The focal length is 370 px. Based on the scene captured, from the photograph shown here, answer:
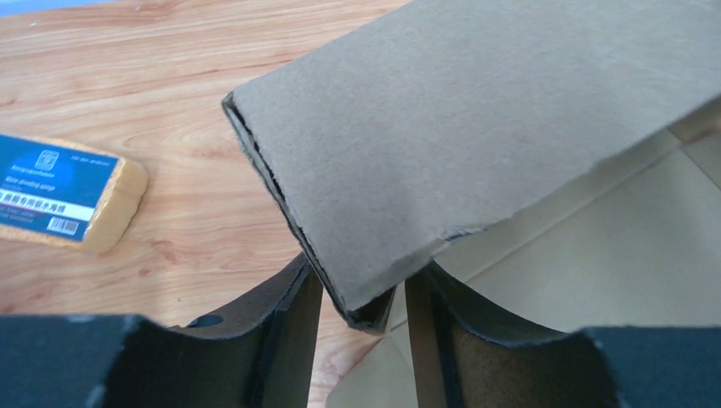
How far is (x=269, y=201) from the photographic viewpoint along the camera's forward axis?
0.269 meters

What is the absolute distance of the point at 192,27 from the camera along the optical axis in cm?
31.8

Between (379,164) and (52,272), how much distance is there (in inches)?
11.55

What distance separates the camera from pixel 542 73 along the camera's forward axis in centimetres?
9.2

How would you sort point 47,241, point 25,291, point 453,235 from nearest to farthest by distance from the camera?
1. point 453,235
2. point 47,241
3. point 25,291

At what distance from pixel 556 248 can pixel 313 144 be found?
219 mm

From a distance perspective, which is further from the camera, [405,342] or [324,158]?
[405,342]

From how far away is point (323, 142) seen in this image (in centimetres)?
8.8

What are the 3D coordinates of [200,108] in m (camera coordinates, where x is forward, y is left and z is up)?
(0.294, 0.134, 0.080)

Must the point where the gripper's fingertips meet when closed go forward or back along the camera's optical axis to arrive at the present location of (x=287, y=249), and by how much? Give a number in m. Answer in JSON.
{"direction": "forward", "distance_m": 0.109}

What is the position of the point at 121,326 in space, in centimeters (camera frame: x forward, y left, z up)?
(3.3, 2.2, -1.1)

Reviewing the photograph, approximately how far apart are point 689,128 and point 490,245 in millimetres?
178

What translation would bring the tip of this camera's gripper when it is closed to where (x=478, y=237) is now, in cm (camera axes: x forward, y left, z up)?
(10.5, -7.8, -0.3)

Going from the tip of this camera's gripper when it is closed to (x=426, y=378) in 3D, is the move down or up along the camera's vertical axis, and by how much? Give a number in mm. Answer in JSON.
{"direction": "down", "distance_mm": 28}

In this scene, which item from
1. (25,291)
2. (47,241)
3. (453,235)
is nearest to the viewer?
(453,235)

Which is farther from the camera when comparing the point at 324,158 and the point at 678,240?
the point at 678,240

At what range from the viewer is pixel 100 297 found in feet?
0.832

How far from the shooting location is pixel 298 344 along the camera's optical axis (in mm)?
91

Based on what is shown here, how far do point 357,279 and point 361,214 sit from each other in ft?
0.047

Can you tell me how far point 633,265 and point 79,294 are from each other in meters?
0.382

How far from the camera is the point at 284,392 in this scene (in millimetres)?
77

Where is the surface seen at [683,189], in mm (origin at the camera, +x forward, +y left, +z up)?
(258, -224, 13)

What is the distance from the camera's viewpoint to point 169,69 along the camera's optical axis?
1.005 feet

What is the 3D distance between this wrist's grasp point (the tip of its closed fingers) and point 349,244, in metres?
0.069

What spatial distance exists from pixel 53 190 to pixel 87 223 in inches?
1.44

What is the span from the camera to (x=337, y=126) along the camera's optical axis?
0.089 meters

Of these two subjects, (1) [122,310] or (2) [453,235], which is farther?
(1) [122,310]
